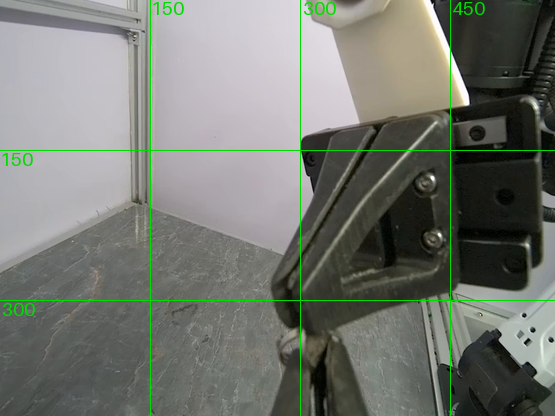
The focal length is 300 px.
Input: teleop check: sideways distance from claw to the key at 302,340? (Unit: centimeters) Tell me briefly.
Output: About 0.2 centimetres left.
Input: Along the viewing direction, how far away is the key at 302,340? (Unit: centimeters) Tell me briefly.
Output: The camera is 8.0 centimetres from the key at 302,340.
